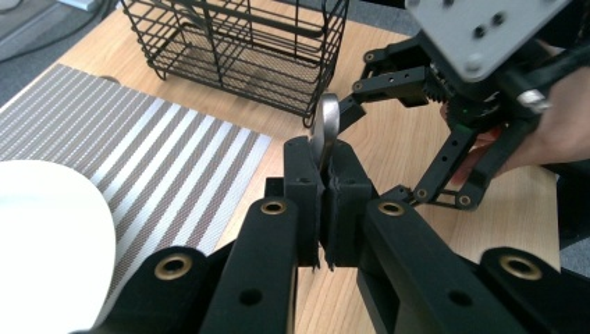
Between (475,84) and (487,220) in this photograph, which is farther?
(487,220)

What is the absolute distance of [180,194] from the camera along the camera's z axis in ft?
0.97

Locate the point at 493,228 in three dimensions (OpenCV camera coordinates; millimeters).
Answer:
(188, 59, 285)

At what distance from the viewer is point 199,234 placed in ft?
0.91

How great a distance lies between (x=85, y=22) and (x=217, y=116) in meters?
1.45

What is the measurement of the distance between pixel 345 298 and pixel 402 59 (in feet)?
0.63

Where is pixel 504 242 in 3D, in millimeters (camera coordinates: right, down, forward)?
(194, 70, 278)

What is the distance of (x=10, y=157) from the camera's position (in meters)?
0.31

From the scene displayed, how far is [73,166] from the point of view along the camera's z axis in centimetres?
30.9

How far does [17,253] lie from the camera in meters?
0.26

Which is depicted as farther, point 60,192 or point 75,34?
point 75,34

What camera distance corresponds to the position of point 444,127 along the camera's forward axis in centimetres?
34.3

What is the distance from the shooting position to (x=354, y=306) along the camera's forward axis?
0.823 ft

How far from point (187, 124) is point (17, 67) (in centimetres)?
137.2

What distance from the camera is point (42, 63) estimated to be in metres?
1.23

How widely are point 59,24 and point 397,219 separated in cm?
179.6

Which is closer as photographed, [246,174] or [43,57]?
[246,174]
